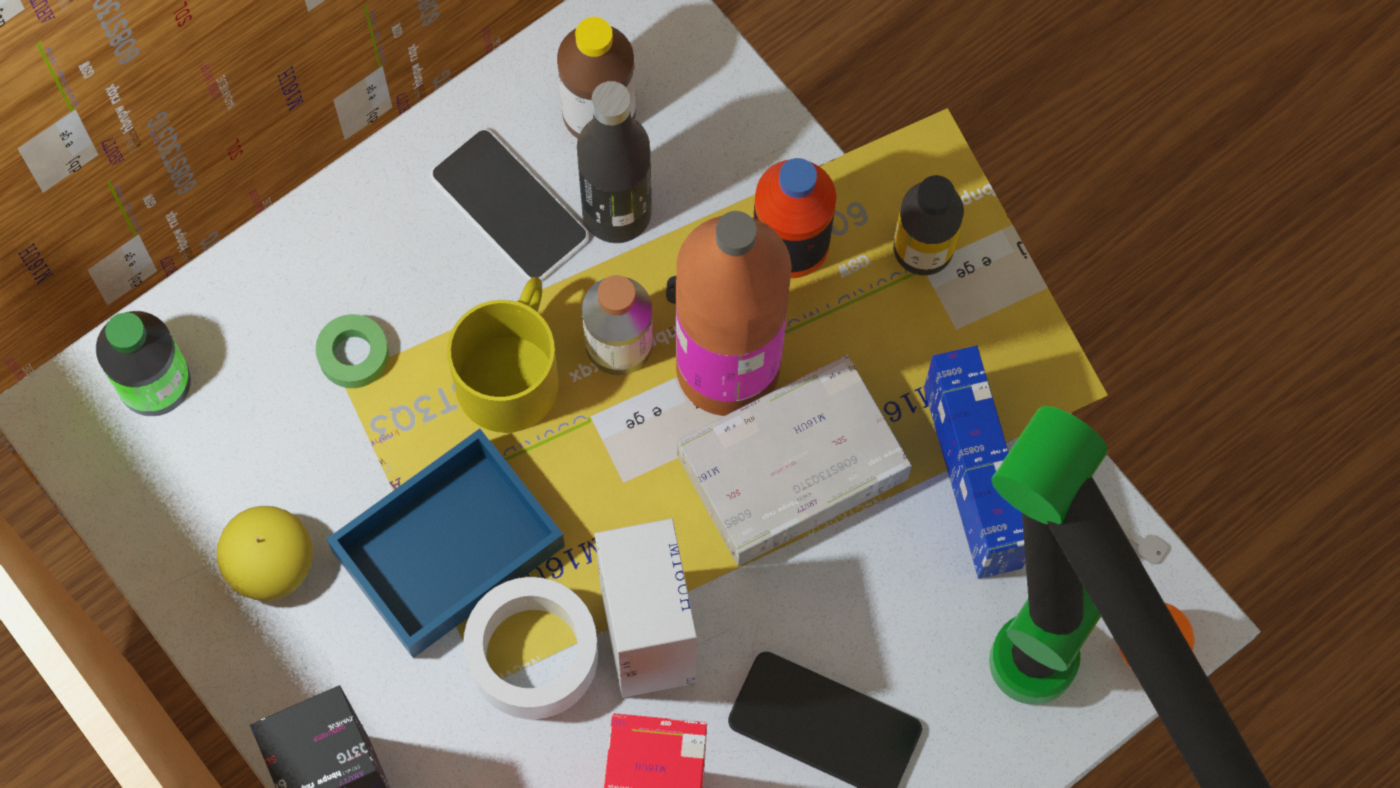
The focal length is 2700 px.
1. What is the depth value of the box near column 974, row 459?
A: 2.4ft B: 4.2ft C: 7.1ft D: 12.2ft
C
2. Report the depth value at the bottle near column 591, row 67.
A: 4.8ft B: 11.0ft C: 7.3ft D: 16.6ft
C
3. Which is closer: the spot at pixel column 102, row 307, the spot at pixel column 1381, row 572?
A: the spot at pixel column 102, row 307 B: the spot at pixel column 1381, row 572
A
4. What's the depth to the phone near column 824, row 723?
A: 1.9ft B: 7.1ft C: 3.7ft D: 1.0ft
B
5. Camera-to-spot at pixel column 985, row 491 range?
A: 12.9ft B: 7.1ft
B
6. What is the direct line distance between the bottle near column 591, row 67 and the box near column 974, row 459?
A: 0.8ft B: 1.5ft C: 0.4ft
B
